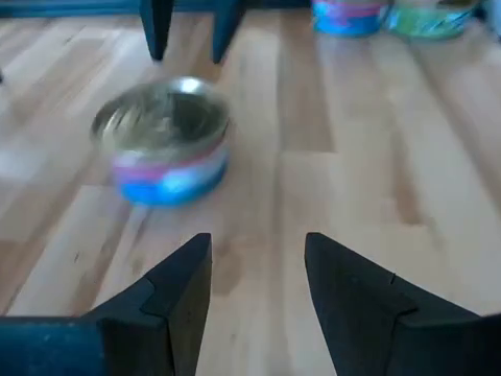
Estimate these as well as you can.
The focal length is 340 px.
**gripper aperture needed for the tin?**
About 7.8 cm across.

**How far is the tin from where the picture was taken?**
It's roughly 19.4 cm from the lens.

